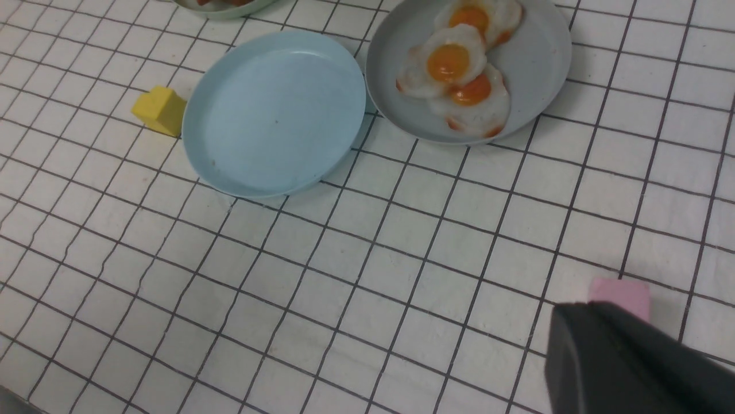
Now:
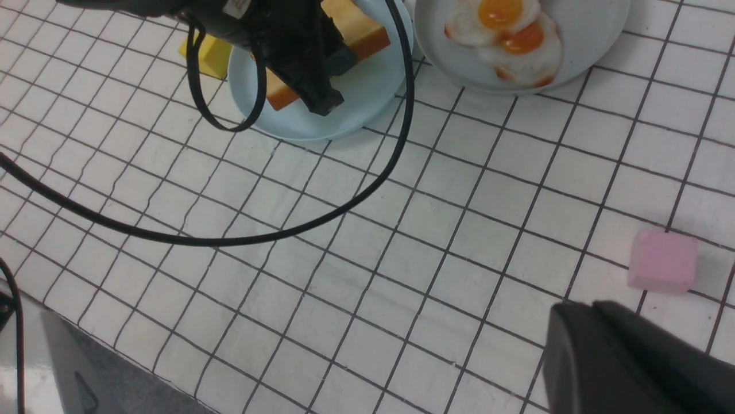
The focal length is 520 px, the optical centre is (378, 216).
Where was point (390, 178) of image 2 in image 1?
[349, 232]
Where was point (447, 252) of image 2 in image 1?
[408, 305]
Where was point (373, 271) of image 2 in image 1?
[335, 329]
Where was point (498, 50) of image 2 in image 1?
[448, 102]
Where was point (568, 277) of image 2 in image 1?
[528, 326]
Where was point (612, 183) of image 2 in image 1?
[565, 229]
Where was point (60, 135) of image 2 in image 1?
[10, 199]
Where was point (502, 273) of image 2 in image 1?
[463, 325]
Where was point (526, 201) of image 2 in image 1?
[483, 250]
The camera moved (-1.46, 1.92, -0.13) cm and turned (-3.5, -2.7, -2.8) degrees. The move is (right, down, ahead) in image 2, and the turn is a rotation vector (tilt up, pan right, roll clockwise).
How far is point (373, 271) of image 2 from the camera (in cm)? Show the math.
Same point in image 1: (335, 329)
Lens distortion: small
Corrected for the turn = (335, 329) rotated by (3.5, 2.7, 2.8) degrees = (355, 294)
Shift in y = 294 - 271 = 23 px
Pixels from centre = 294 - 216 = 78 px
Depth = (focal length * move down - pixels from centre * move ahead) / shift = (520 * 1.92 - 78 * (-0.13)) / 23 = (998.4 - (-10.14)) / 23 = 1008.54 / 23 = 43.8 cm
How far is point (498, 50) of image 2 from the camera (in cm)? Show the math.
Same point in image 1: (448, 102)
Lens distortion: small
Corrected for the turn = (448, 102) rotated by (3.5, 2.7, 2.8) degrees = (481, 71)
Shift in y = 71 - 50 = 21 px
Pixels from centre = 71 - 216 = -145 px
Depth = (focal length * move down - pixels from centre * move ahead) / shift = (520 * 1.92 - (-145) * (-0.13)) / 21 = (998.4 - 18.85) / 21 = 979.55 / 21 = 46.6 cm
